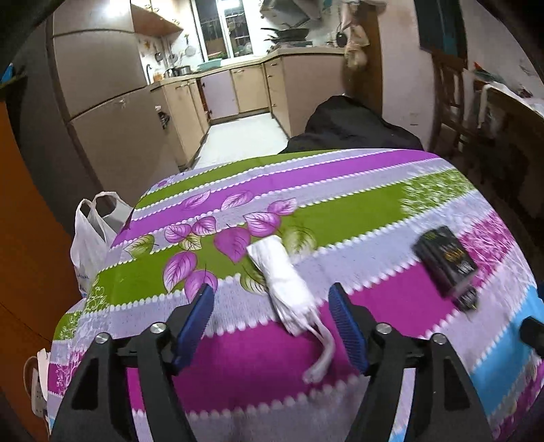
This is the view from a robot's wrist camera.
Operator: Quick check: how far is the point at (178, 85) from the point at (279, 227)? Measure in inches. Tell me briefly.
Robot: A string stretched from the point at (178, 85) to the point at (279, 227) would measure 71.6 inches.
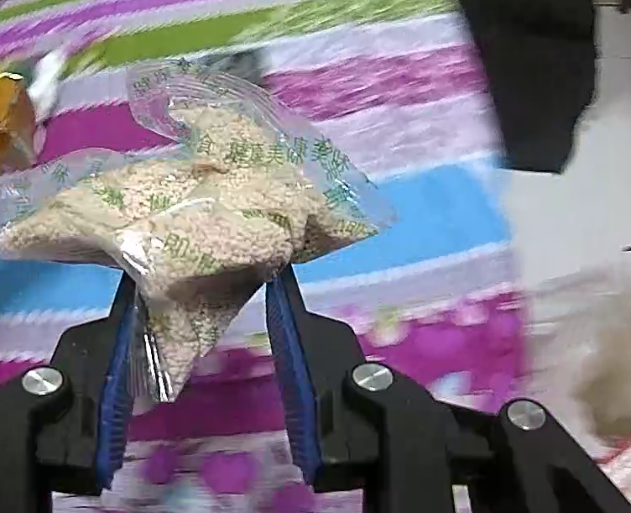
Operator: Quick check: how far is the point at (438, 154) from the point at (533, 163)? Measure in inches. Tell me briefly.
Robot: A string stretched from the point at (438, 154) to the point at (533, 163) would measure 31.6 inches.
